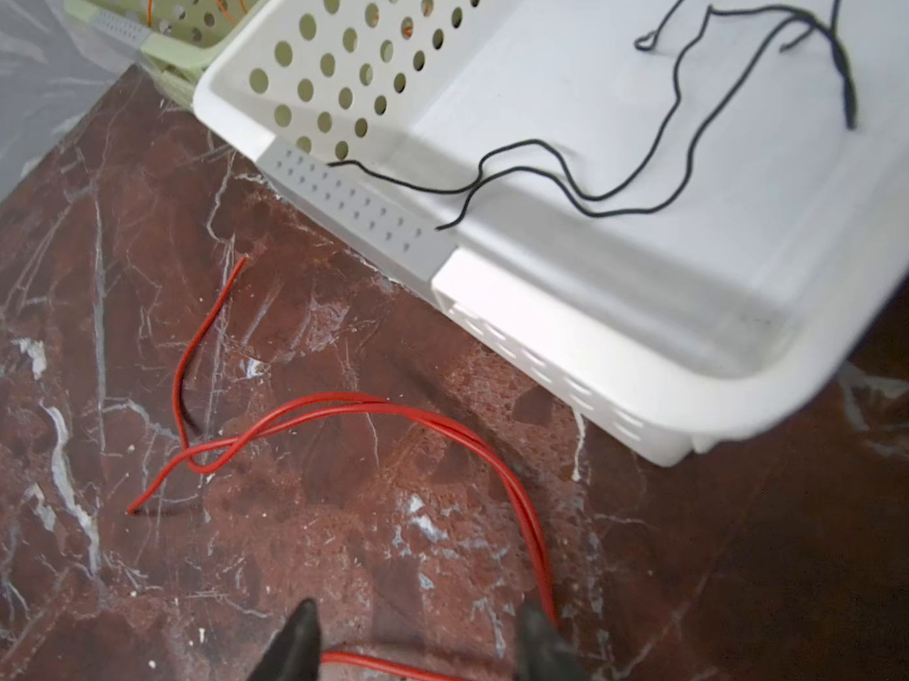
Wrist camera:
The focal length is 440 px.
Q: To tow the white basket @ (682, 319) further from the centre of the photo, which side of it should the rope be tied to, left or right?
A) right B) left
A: A) right
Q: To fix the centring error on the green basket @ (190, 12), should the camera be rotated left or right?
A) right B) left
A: B) left
